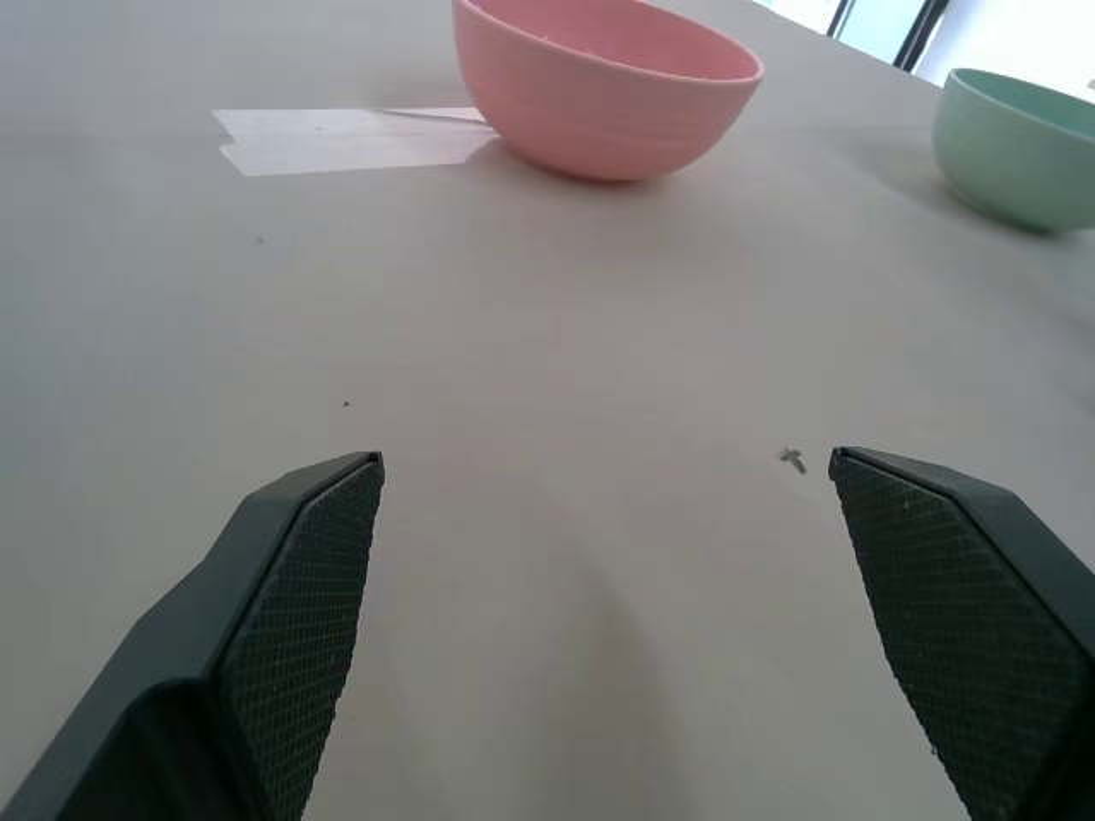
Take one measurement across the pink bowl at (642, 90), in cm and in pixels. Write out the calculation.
True size ≈ 11.8 cm
Edge pixels: (469, 90), (755, 90)
Size in the image = 755 - 469 = 286 px
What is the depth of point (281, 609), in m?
0.067
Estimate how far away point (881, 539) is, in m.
0.090
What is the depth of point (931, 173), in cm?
43.7
